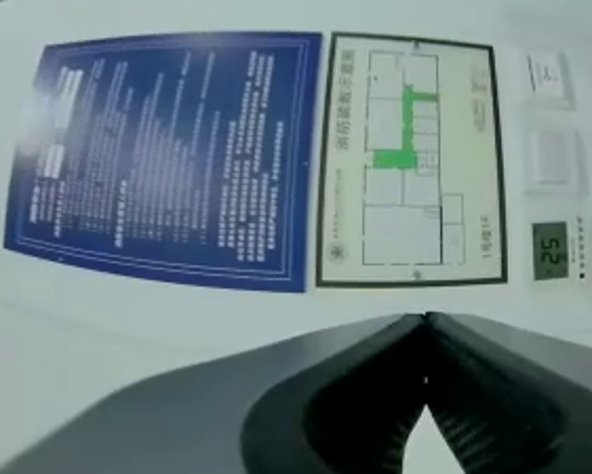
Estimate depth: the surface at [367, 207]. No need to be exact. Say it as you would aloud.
thirteen inches

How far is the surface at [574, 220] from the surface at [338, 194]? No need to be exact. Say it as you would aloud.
eleven inches

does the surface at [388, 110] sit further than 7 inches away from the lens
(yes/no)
yes

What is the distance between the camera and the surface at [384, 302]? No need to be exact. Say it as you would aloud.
thirteen inches

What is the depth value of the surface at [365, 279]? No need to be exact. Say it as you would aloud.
thirteen inches

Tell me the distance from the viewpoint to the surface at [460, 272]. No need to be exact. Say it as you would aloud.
twelve inches

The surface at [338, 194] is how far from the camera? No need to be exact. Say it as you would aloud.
thirteen inches

